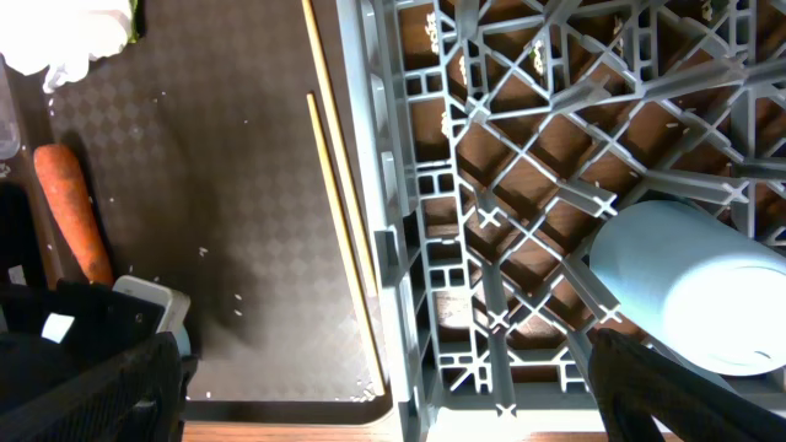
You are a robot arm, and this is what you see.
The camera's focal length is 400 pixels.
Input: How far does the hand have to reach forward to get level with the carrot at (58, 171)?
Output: 23.1 cm
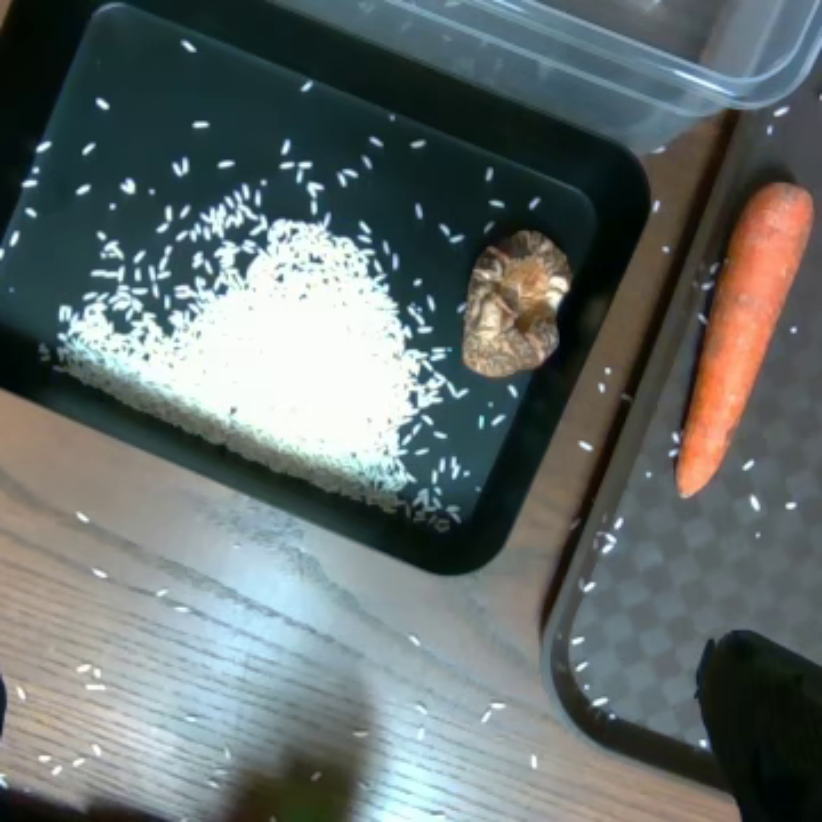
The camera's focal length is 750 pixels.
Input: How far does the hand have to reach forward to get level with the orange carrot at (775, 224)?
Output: 23.3 cm
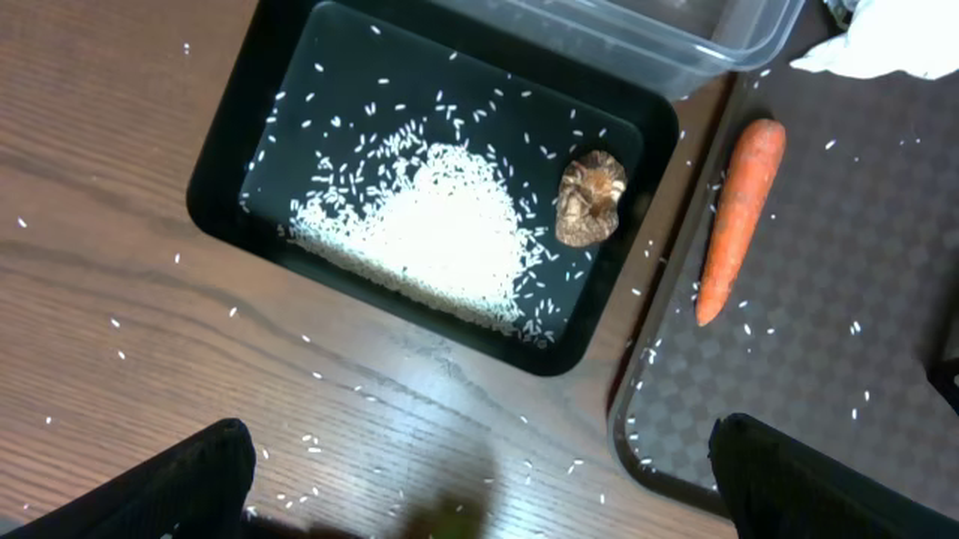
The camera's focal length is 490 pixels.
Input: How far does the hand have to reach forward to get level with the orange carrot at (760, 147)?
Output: 23.3 cm
